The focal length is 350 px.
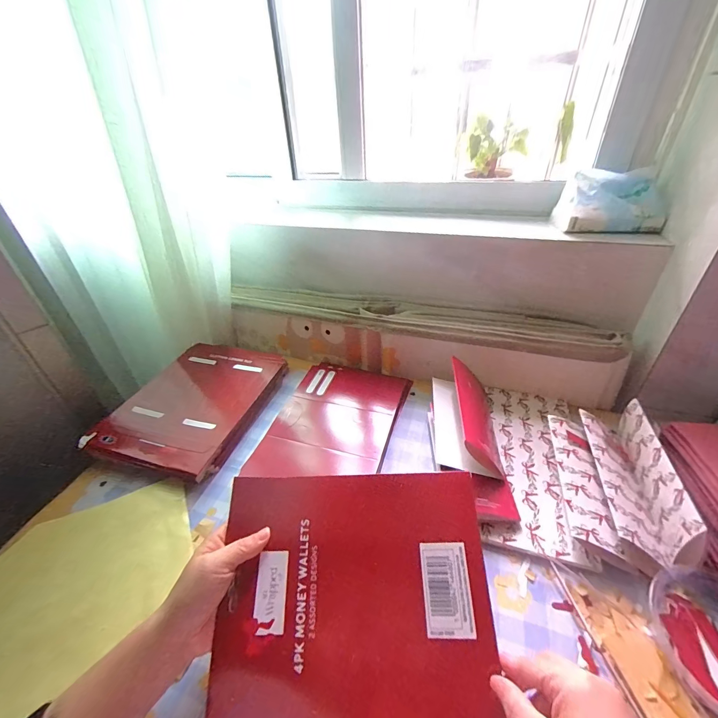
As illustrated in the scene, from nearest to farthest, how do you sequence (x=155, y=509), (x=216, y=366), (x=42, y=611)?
(x=42, y=611), (x=155, y=509), (x=216, y=366)

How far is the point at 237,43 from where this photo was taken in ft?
1.855

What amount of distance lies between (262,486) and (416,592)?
0.170 m

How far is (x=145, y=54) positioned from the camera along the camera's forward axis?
457 mm

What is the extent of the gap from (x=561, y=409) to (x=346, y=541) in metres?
0.396

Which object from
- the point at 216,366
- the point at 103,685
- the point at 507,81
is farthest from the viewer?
the point at 507,81

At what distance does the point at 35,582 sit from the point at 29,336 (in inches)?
12.57

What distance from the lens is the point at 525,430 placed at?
506mm

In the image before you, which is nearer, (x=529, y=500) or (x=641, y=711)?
(x=641, y=711)

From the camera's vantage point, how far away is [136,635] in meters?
0.273

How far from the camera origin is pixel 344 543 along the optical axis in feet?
1.066

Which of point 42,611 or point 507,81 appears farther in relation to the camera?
point 507,81

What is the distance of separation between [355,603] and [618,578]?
27.2 cm

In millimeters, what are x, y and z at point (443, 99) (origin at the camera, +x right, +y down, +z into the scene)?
(203, -621, 832)

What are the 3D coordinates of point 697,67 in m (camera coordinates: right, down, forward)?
(0.459, -0.395, 0.472)

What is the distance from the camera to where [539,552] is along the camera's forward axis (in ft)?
1.219

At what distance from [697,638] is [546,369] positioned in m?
0.345

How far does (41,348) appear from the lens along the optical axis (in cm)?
52.7

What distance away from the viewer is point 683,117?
0.498m

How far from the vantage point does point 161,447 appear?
19.29 inches

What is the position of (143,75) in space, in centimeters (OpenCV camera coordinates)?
(-28.9, -38.1, 46.8)

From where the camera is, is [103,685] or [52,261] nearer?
[103,685]

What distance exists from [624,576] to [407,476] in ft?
0.801
